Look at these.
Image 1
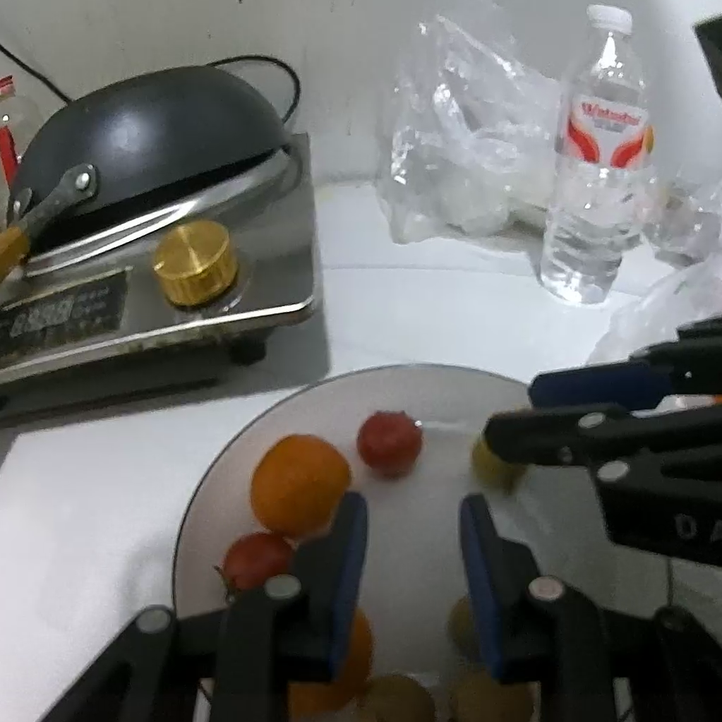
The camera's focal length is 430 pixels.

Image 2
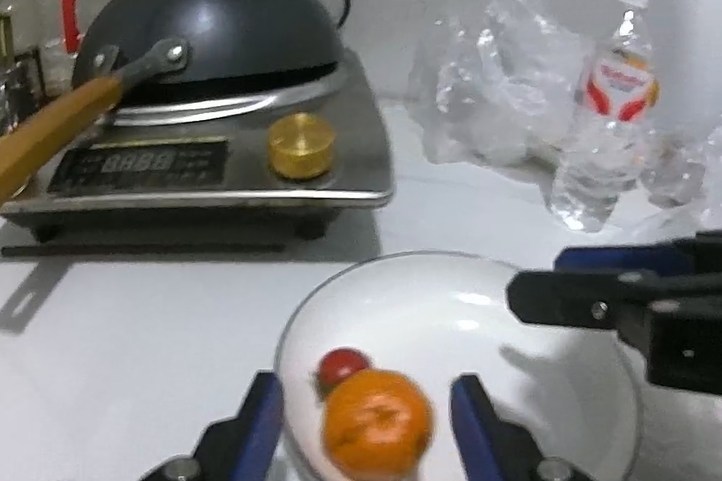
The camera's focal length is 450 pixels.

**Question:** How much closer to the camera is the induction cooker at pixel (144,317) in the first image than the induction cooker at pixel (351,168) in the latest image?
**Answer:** 3.6 inches

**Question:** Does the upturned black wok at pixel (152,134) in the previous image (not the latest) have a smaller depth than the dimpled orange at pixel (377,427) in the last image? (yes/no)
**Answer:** no

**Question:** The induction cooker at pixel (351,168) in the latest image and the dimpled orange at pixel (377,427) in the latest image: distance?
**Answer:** approx. 6.5 inches

